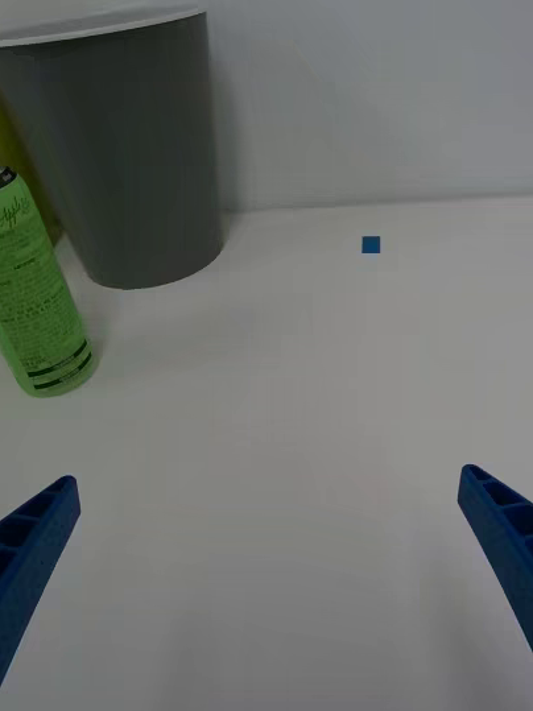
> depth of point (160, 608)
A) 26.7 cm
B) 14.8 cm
A) 26.7 cm
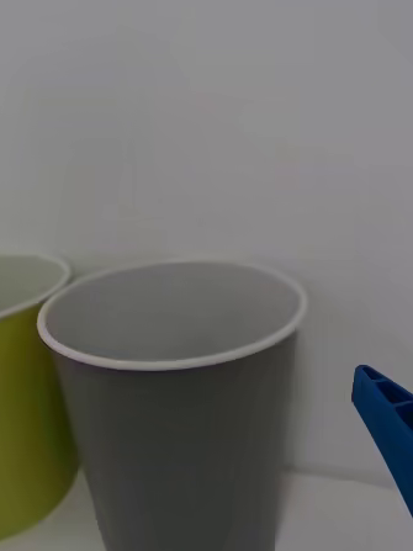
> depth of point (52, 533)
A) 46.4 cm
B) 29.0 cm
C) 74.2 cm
A) 46.4 cm
